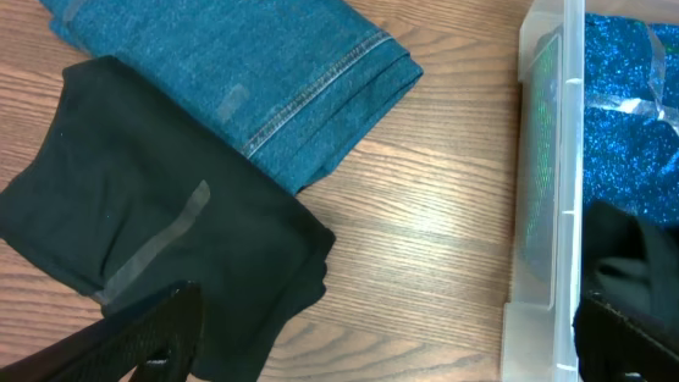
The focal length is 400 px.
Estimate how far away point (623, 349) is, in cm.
7.8
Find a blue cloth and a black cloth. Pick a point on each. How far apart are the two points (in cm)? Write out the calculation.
Blue cloth: at (213, 15), depth ≈ 31.8 cm
Black cloth: at (128, 158), depth ≈ 28.7 cm
Difference in the image plane ≈ 12.5 cm
Depth difference = 31.8 − 28.7 = 3.1 cm
Straight-line distance = √(difference in the image plane² + depth difference²) = √(12.5² + 3.1²) = 12.9 cm
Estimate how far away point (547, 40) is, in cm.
30.0
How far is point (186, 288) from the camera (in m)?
0.088
